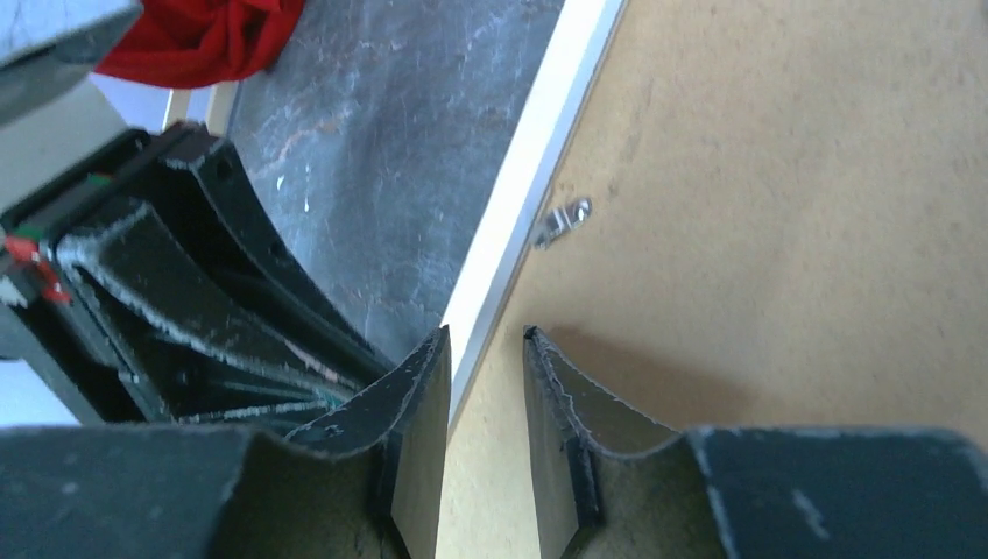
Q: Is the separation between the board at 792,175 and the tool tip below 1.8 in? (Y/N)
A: N
